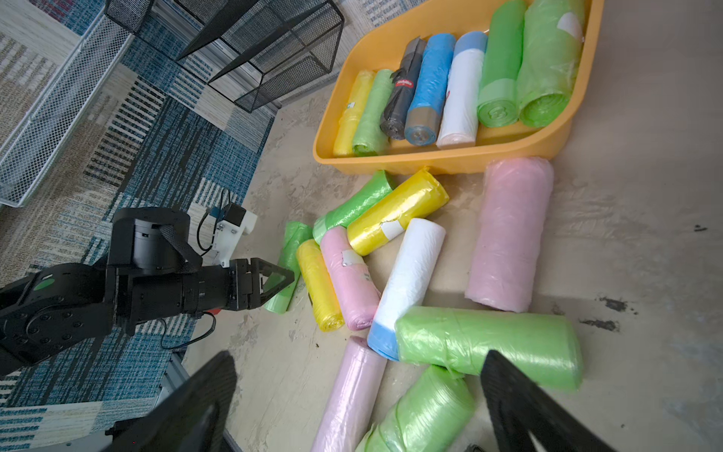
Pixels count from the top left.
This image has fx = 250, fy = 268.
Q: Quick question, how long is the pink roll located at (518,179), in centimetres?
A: 13.0
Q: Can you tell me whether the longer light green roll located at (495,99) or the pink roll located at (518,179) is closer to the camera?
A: pink roll
